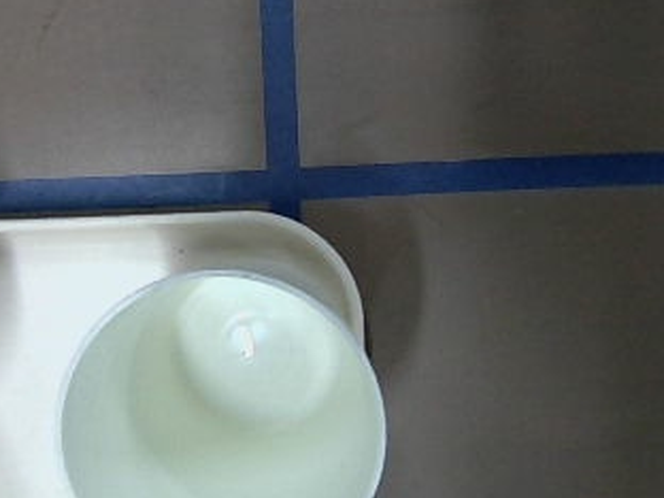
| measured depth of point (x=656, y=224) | 30.3 cm |
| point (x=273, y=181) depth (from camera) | 30.2 cm |
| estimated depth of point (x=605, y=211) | 30.2 cm |
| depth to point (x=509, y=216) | 30.3 cm |
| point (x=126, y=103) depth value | 29.8 cm |
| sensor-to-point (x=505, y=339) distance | 31.0 cm |
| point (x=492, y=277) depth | 30.6 cm |
